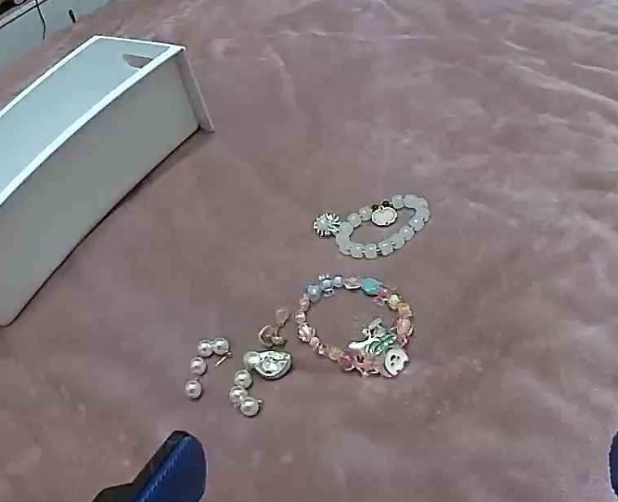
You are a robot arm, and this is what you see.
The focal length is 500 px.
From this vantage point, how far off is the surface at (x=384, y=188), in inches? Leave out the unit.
15.4
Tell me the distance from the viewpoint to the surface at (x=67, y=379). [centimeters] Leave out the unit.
35.2
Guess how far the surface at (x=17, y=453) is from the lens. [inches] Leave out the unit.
12.7
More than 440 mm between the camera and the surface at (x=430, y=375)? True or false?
false
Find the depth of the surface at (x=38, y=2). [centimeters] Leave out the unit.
141.6
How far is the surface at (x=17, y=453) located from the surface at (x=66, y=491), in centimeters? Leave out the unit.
6.8
